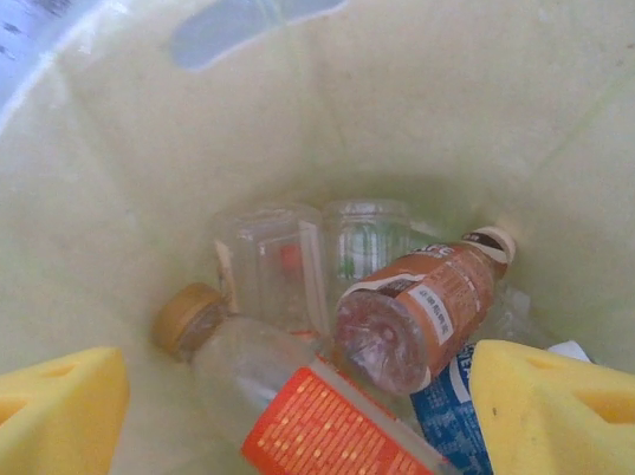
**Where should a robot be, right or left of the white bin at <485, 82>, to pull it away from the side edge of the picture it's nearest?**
left

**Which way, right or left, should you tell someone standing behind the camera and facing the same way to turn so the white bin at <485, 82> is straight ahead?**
right

